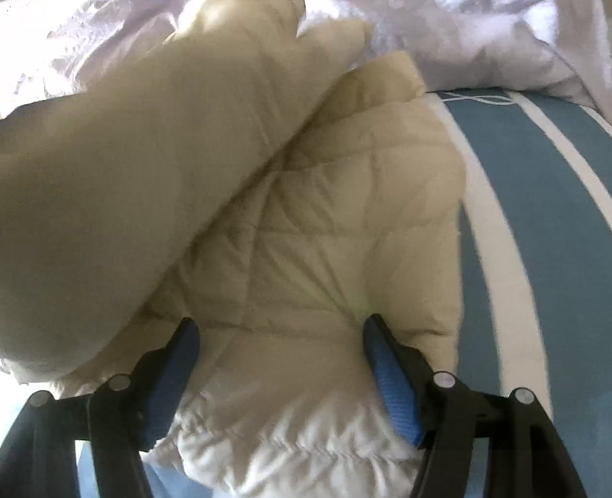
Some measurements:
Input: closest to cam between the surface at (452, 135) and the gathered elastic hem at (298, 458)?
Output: the gathered elastic hem at (298, 458)
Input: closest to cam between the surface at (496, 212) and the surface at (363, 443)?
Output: the surface at (363, 443)
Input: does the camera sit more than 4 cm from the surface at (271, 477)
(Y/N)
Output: Y
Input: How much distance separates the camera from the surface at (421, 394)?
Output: 7.1 cm
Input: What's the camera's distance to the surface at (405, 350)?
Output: 8.9 cm
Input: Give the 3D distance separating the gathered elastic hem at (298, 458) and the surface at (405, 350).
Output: 5.3 cm
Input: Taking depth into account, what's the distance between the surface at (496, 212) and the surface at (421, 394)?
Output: 15.0 cm
